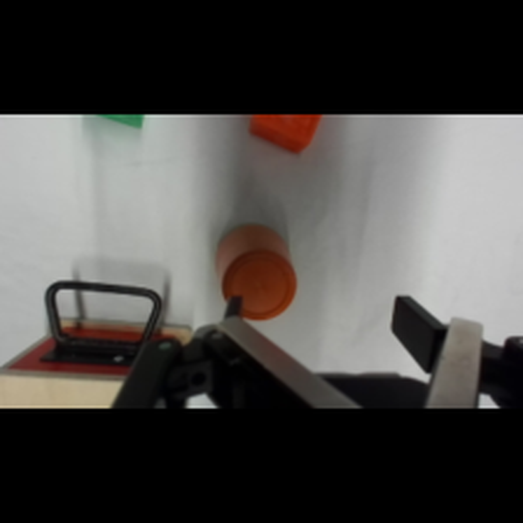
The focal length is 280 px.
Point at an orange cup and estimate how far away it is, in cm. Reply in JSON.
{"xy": [253, 262], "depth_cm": 22.8}
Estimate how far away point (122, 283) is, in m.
0.309
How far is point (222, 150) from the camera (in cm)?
28.6
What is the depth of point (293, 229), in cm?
30.8
